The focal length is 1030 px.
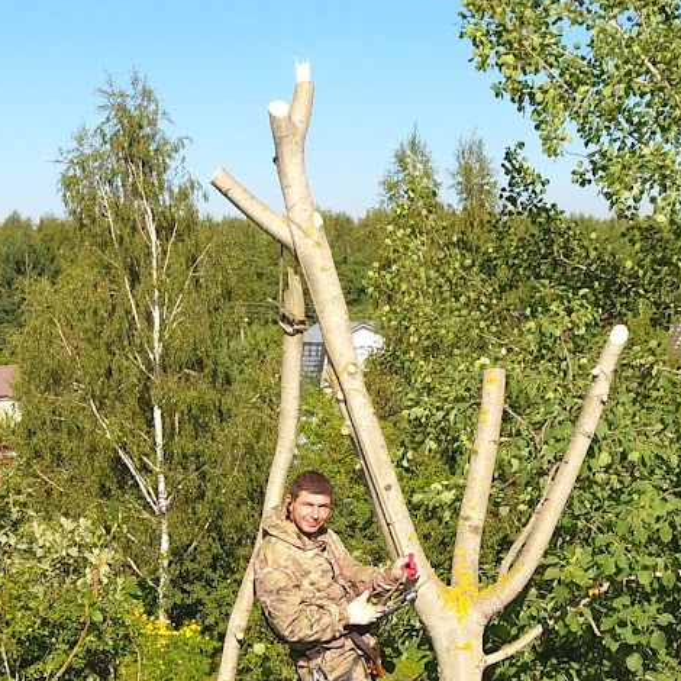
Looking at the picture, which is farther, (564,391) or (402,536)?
(564,391)

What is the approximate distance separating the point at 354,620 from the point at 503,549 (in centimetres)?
610

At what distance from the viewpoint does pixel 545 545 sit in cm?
419

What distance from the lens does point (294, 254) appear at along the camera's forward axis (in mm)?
4150

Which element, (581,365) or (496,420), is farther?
(581,365)

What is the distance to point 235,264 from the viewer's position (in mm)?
22533

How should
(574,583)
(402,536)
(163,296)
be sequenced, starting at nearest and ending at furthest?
1. (402,536)
2. (574,583)
3. (163,296)

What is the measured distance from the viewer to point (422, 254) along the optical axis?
9924 millimetres

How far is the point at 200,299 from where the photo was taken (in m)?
21.4

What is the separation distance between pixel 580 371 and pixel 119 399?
50.3ft

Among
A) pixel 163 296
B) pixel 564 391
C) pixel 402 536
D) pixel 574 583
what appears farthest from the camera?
pixel 163 296

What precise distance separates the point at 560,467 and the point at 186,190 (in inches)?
697

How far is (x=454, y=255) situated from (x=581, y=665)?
15.3ft

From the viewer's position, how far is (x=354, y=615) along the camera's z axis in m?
4.35

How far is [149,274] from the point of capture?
20.9 meters

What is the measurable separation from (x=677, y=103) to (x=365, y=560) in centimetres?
877

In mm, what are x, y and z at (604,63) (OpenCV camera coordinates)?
(2060, -2138, 8273)

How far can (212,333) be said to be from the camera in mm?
21559

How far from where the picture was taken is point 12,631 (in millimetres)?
6718

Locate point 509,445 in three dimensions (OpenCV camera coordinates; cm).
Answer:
(101, 63, 613)

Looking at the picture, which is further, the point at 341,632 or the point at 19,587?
the point at 19,587

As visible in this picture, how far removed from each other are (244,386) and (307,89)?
1816 centimetres

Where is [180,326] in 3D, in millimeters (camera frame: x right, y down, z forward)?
(-3213, -249, 21022)
